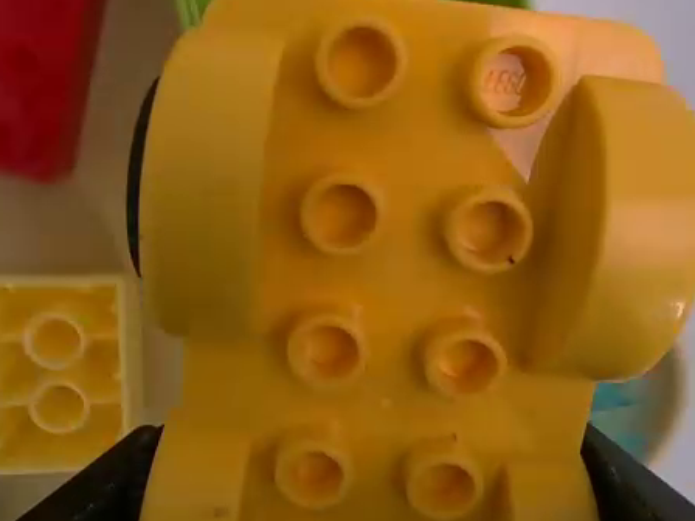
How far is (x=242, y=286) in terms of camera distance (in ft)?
0.219

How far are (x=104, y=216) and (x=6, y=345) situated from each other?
38mm

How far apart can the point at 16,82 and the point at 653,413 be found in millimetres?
196

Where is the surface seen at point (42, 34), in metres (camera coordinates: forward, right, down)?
(0.127, -0.065, -0.048)

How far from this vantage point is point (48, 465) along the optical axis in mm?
146

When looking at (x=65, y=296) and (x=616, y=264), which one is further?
(x=65, y=296)

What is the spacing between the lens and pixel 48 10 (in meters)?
0.127

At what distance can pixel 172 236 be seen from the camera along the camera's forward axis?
6.4 centimetres

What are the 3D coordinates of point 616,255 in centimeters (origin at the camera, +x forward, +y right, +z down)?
(6.2, 2.8, -0.1)

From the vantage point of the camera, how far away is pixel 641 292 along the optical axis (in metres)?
0.063

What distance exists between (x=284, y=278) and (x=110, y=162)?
0.330 ft

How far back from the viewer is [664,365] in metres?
0.185

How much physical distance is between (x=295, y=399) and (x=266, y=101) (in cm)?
3.7

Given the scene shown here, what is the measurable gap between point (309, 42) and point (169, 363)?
0.117 meters

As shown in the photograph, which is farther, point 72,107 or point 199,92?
point 72,107

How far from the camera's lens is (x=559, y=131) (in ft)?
0.223

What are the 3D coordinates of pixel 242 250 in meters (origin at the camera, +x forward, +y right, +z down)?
(0.064, -0.011, -0.001)

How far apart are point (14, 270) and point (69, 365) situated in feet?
0.109

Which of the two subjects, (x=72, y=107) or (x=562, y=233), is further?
(x=72, y=107)

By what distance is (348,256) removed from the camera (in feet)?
0.234

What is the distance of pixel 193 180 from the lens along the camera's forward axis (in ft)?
0.201
